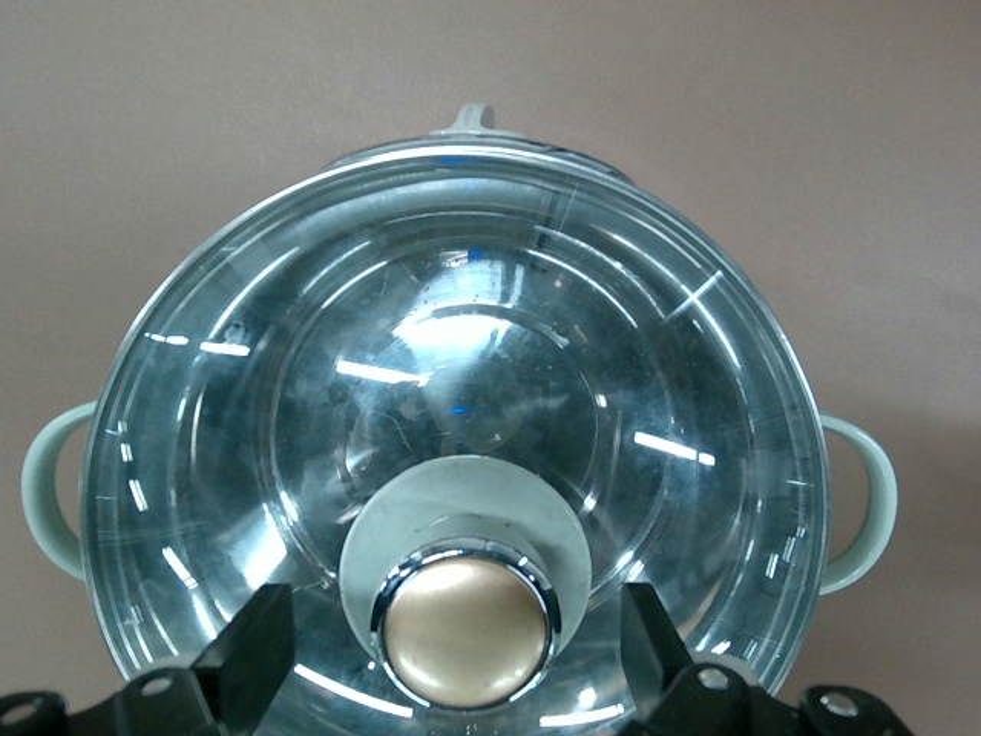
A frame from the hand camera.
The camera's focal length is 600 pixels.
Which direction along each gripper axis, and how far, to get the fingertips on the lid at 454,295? 0.3 cm to the left, then 8.5 cm up, then 4.1 cm forward
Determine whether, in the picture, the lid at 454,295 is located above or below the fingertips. Above
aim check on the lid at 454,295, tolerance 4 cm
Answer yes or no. No
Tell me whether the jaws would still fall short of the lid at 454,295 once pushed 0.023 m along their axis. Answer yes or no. Yes
